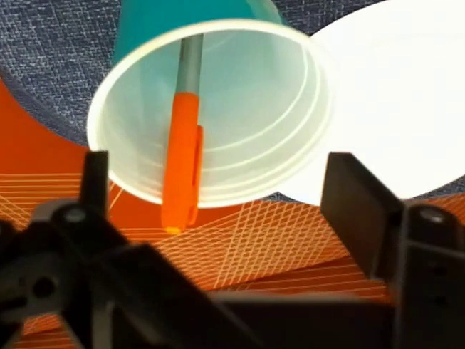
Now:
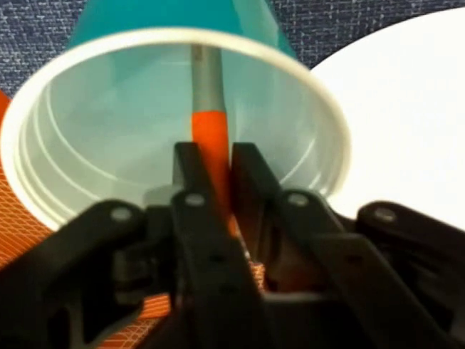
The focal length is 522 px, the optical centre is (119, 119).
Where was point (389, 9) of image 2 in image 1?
[348, 1]
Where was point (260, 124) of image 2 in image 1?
[266, 96]
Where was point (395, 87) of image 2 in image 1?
[355, 64]
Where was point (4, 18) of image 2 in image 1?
[32, 27]
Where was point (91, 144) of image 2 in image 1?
[137, 121]
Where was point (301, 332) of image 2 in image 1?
on the gripper
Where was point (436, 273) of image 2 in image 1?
on the gripper
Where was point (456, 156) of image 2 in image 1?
[406, 118]
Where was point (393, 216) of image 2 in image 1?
on the gripper
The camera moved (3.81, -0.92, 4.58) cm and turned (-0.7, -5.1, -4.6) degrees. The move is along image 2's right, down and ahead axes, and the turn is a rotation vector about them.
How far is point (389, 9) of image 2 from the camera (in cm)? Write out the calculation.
Same point in image 1: (348, 1)
Lens distortion: small
Without the rotation = (348, 1) rotated by (0.7, 5.1, 4.6) degrees = (416, 10)
Shift in x = 416 - 389 = 27 px
Pixels from centre = 416 - 119 = 297 px
Depth = (focal length · move right - pixels from centre · move ahead) / shift = (522 · 3.81 - 297 · 4.58) / 27 = (1988.82 - 1360.26) / 27 = 628.56 / 27 = 23.3 cm
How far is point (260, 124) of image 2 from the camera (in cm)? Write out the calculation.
Same point in image 1: (266, 96)
Lens distortion: small
Without the rotation = (266, 96) rotated by (0.7, 5.1, 4.6) degrees = (319, 103)
Shift in x = 319 - 260 = 59 px
Pixels from centre = 319 - 119 = 200 px
Depth = (focal length · move right - pixels from centre · move ahead) / shift = (522 · 3.81 - 200 · 4.58) / 59 = (1988.82 - 916) / 59 = 1072.82 / 59 = 18.2 cm
